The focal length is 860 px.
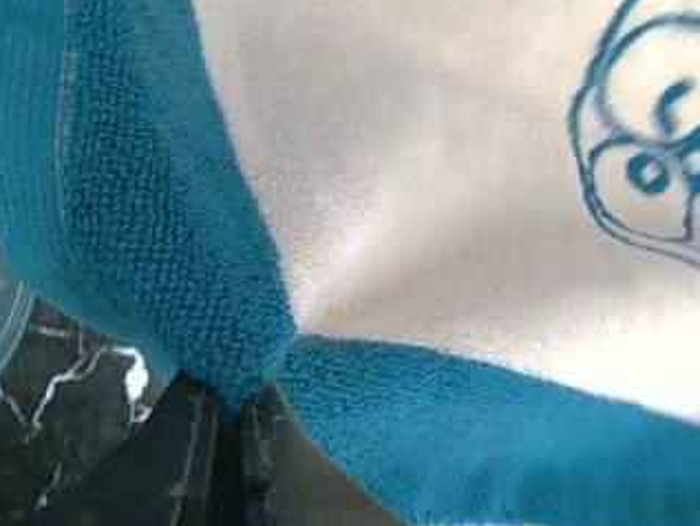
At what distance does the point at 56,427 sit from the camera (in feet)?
1.036

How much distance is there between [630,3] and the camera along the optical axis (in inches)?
12.72

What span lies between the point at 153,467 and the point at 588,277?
0.265 meters

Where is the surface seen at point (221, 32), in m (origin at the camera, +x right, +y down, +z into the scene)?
(-0.041, -0.074, 0.273)

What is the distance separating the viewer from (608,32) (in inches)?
12.77

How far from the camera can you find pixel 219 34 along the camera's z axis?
10.68 inches

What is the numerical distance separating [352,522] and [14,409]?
26.4cm

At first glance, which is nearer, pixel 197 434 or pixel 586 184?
pixel 197 434

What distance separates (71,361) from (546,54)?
206 millimetres

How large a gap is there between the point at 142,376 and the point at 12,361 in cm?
4.8

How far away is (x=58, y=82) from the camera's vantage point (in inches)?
5.85

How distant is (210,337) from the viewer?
133 mm

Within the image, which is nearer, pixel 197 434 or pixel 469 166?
pixel 197 434

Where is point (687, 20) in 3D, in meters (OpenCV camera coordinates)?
(0.123, -0.089, 0.332)

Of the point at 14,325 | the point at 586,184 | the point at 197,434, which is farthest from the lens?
the point at 586,184

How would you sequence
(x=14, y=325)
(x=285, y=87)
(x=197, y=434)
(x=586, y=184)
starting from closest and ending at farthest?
(x=197, y=434) < (x=285, y=87) < (x=14, y=325) < (x=586, y=184)

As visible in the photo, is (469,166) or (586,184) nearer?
(469,166)

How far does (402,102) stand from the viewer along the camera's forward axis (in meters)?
0.300

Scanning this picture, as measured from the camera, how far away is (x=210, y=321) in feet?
0.441

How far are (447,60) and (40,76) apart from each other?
0.188 m

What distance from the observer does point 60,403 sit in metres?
0.313

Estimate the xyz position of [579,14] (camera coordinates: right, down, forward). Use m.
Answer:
(0.081, -0.089, 0.319)

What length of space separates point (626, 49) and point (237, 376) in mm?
249
